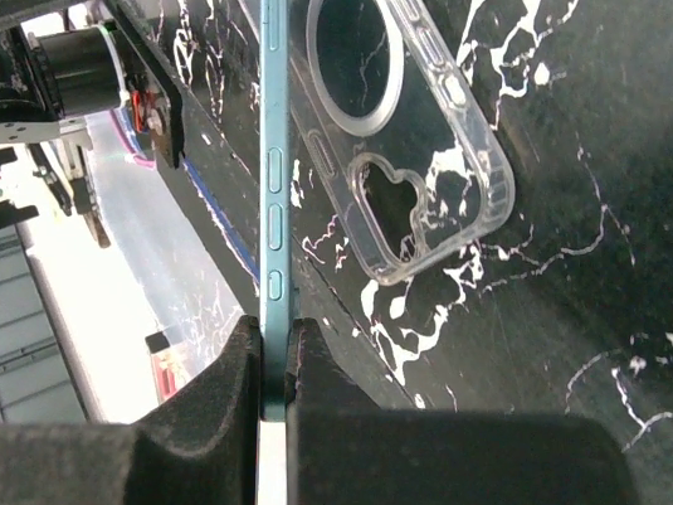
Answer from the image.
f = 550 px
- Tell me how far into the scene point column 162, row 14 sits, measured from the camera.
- roughly 33 cm
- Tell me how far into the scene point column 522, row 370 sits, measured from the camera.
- roughly 17 cm
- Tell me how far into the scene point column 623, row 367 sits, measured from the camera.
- roughly 14 cm
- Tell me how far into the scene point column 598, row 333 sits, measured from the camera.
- roughly 14 cm
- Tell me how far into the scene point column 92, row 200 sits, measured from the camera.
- roughly 99 cm
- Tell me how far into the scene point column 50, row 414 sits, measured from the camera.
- roughly 212 cm
